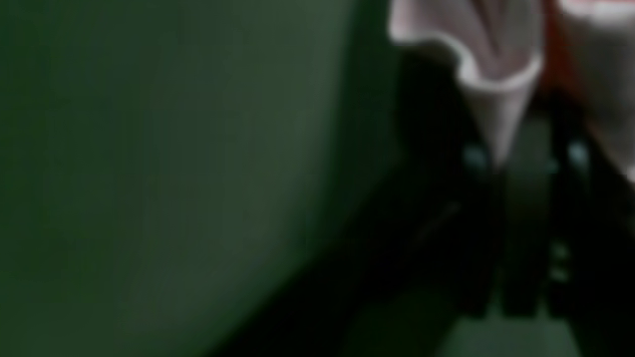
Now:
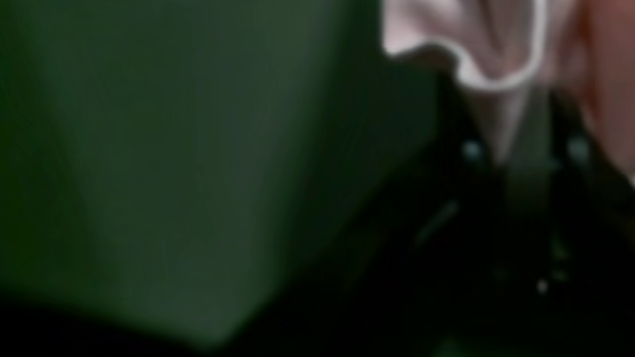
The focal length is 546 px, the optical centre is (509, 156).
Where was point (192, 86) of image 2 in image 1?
[109, 200]
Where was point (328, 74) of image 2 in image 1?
[317, 181]
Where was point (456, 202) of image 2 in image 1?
on the gripper
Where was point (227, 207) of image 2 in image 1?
out of view
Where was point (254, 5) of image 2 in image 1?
[208, 77]
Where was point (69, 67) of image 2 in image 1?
out of view
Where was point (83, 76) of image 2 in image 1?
out of view
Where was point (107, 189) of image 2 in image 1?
out of view
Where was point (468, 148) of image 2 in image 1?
on the gripper
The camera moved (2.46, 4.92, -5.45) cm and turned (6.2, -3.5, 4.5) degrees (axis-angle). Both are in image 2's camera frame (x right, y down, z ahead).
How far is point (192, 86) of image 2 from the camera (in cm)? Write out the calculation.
In image 1: (109, 200)
Lens distortion: small
Without the rotation = (109, 200) rotated by (-6.2, 3.5, -4.5) degrees = (159, 287)
Shift in y = 287 − 86 = 201 px
Pixels from centre = 287 − 156 = 131 px
Depth = (focal length × move down − pixels from centre × move ahead) / shift = (546 × 4.92 − 131 × (-5.45)) / 201 = (2686.32 − (-713.95)) / 201 = 3400.27 / 201 = 16.9 cm
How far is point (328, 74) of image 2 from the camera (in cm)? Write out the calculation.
In image 1: (317, 181)
Lens distortion: small
Without the rotation = (317, 181) rotated by (-6.2, 3.5, -4.5) degrees = (356, 253)
Shift in y = 253 − 74 = 179 px
Pixels from centre = 253 − 156 = 97 px
Depth = (focal length × move down − pixels from centre × move ahead) / shift = (546 × 4.92 − 97 × (-5.45)) / 179 = (2686.32 − (-528.65)) / 179 = 3214.97 / 179 = 18.0 cm
